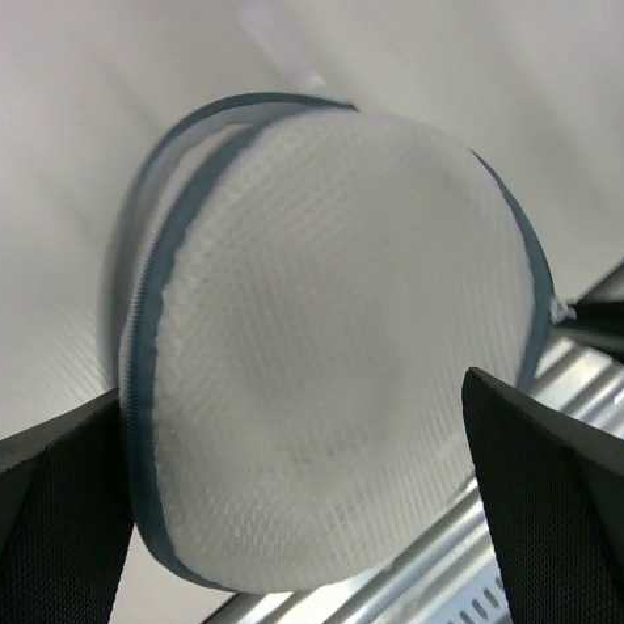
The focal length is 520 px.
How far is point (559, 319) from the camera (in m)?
0.20
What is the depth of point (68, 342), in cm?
27.9
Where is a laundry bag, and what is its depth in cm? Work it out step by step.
Location: (332, 354)
Endpoints: (270, 591), (365, 113)
Span in the image = √((365 - 270)² + (591 - 113)²) = 487 px
Physical span ≈ 13.8 cm
Distance = focal length × physical span / span in the image = 520 × 13.8 / 487 = 14.7 cm
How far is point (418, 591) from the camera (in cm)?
34.0
